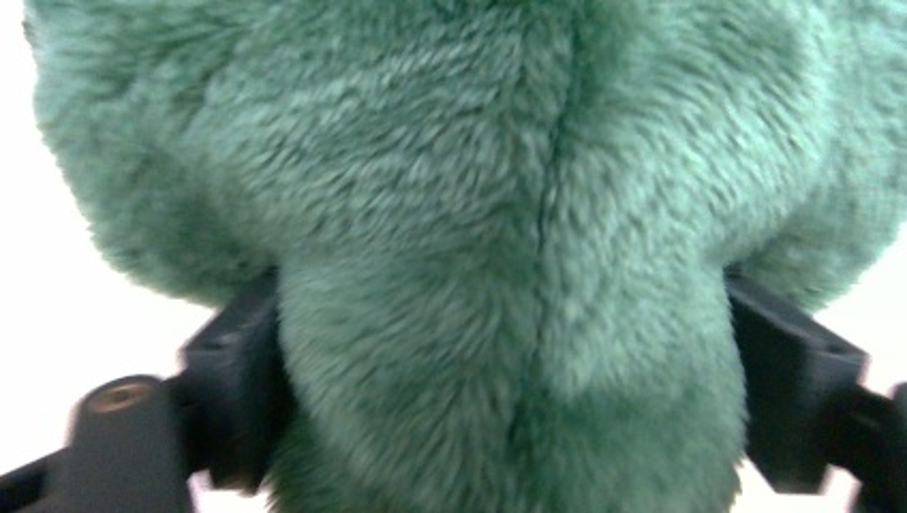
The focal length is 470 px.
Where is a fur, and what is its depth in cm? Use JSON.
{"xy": [482, 214], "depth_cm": 6.9}
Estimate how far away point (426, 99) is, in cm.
6.7
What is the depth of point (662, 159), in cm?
6.8
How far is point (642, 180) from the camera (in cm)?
6.7
